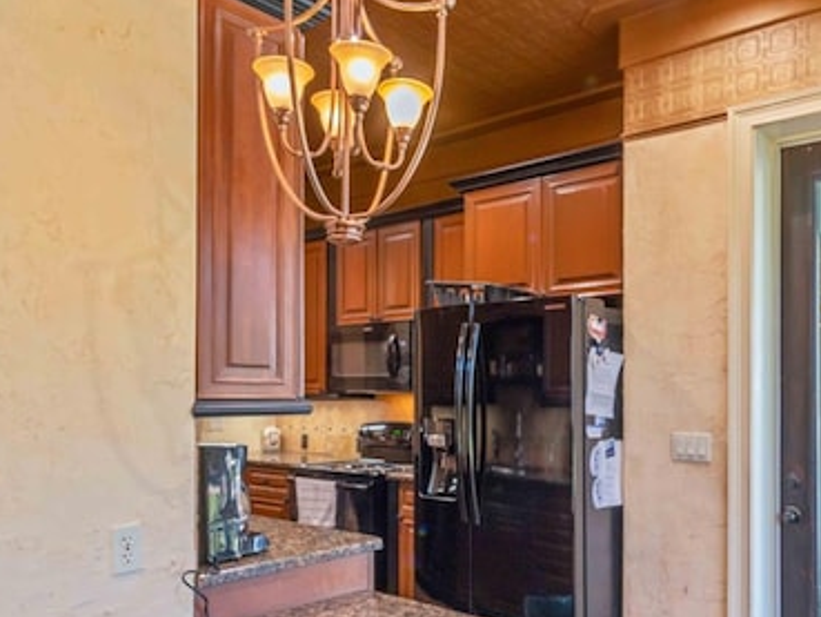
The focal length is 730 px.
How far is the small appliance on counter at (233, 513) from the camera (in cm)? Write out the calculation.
Edge pixels: (229, 443), (232, 562)
Physical span ≈ 30.6 cm
Apparent span = √((232 − 229)² + (562 − 443)²) = 119 px
Depth = focal length × physical span ÷ apparent span = 730 × 30.6 ÷ 119 = 187.7 cm
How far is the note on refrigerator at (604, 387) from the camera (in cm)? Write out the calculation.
Edge pixels: (607, 348), (595, 417)
Physical span ≈ 28.9 cm
Apparent span = √((607 − 595)² + (417 − 348)²) = 70 px
Depth = focal length × physical span ÷ apparent span = 730 × 28.9 ÷ 70 = 301.4 cm
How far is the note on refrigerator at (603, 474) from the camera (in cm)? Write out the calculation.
Edge pixels: (605, 438), (605, 509)
Physical span ≈ 29.4 cm
Apparent span = 509 − 438 = 71 px
Depth = focal length × physical span ÷ apparent span = 730 × 29.4 ÷ 71 = 302.3 cm
